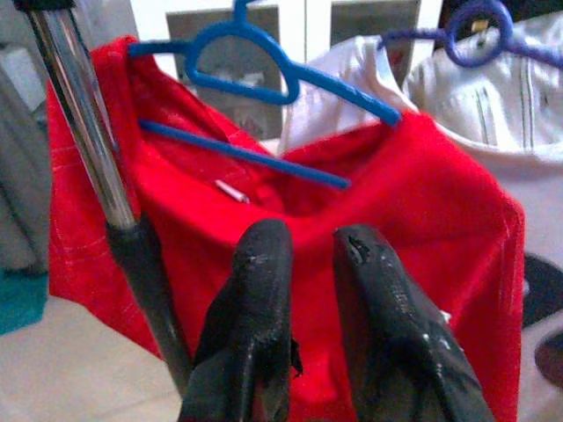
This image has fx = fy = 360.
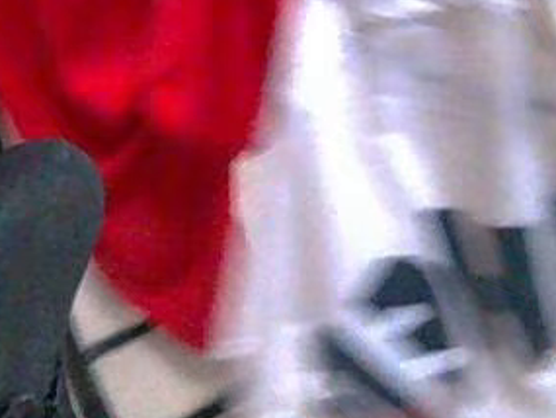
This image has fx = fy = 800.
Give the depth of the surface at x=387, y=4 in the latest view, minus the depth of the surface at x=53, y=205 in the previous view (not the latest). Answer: 10.6 cm.
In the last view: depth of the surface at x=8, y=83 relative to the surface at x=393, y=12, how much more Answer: Roughly 28.3 cm.
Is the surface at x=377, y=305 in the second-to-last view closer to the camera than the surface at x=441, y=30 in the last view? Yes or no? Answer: Yes.
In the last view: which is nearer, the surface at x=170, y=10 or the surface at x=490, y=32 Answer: The surface at x=490, y=32.
